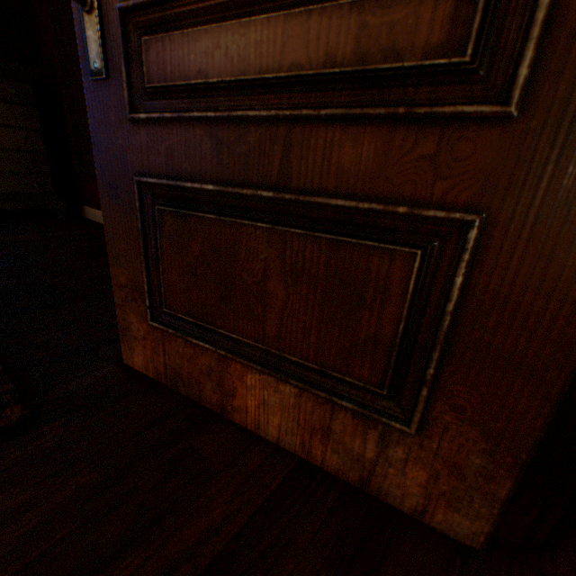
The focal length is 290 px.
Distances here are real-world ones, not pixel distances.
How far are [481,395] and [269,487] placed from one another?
1.83 ft

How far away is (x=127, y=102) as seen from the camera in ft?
2.47

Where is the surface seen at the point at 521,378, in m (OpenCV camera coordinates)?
(0.42, 0.16, 0.51)

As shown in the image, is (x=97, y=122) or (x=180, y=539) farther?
(x=97, y=122)

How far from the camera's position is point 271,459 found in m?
0.82

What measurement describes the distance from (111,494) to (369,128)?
0.99 m

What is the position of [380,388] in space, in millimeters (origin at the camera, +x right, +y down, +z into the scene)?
(207, 225, 645)

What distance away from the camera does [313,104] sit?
1.82 ft

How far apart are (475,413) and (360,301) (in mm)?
311

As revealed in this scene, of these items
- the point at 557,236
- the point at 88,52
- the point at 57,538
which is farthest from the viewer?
the point at 88,52

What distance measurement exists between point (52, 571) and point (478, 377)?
91 centimetres

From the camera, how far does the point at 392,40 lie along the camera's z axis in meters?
0.46

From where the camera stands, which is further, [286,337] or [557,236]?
[286,337]

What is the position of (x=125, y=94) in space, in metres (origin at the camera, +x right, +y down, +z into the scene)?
(-0.42, -0.50, 0.75)

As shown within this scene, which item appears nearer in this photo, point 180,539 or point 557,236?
point 557,236

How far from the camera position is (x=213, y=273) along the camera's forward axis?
0.79m

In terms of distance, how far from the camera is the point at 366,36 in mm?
475

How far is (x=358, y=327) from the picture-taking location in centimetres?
63

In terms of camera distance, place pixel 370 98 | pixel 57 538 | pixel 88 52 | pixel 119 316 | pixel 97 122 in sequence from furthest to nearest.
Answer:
1. pixel 119 316
2. pixel 97 122
3. pixel 88 52
4. pixel 57 538
5. pixel 370 98

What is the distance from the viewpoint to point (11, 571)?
1.83ft

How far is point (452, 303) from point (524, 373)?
0.57 ft

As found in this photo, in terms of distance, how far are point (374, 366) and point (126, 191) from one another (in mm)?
859

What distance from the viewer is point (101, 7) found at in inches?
28.4
